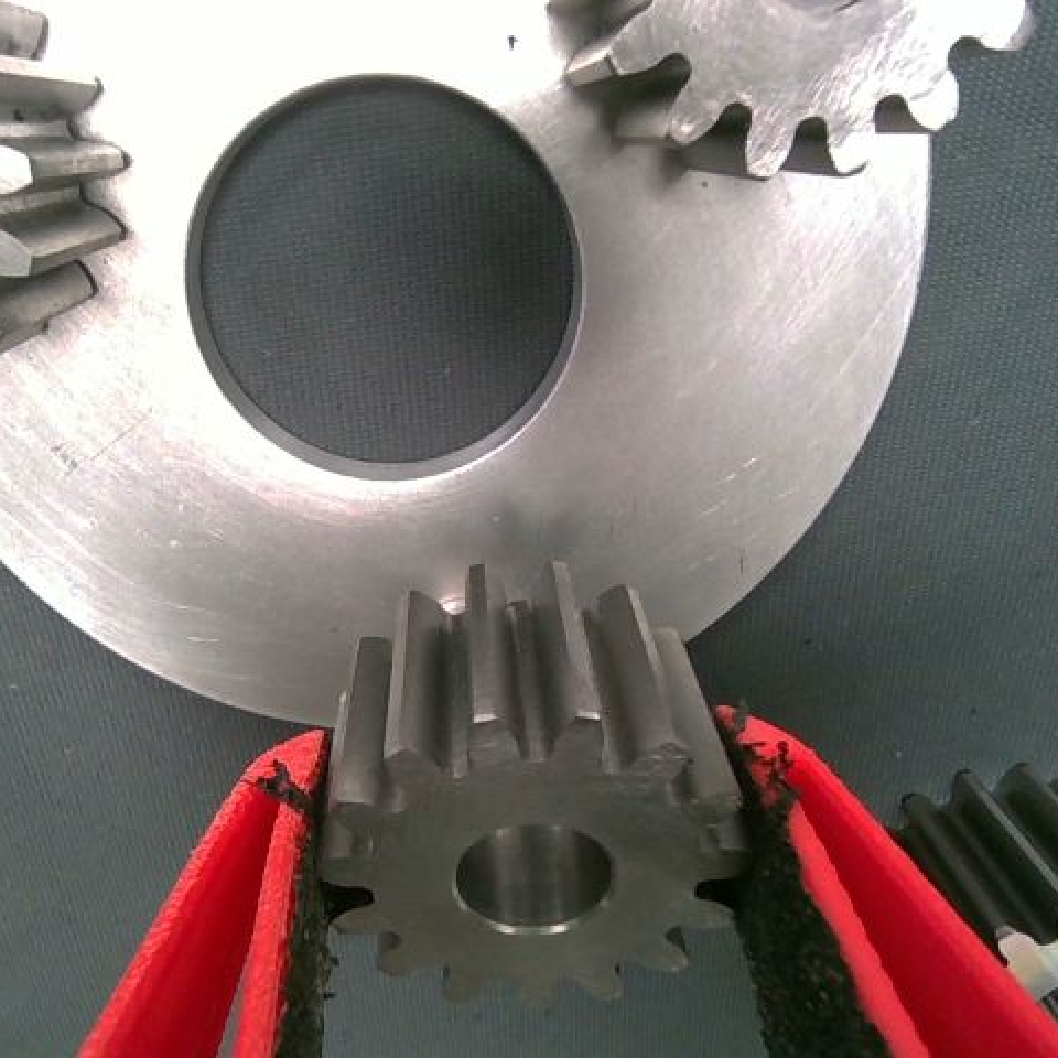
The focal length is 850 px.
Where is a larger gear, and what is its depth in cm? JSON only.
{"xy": [534, 805], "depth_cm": 7.6}
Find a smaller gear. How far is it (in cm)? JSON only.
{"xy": [1034, 860], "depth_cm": 13.6}
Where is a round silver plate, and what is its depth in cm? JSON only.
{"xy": [230, 556], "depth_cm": 12.3}
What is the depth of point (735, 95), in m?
0.074
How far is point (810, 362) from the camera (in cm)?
11.2
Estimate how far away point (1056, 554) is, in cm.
13.5
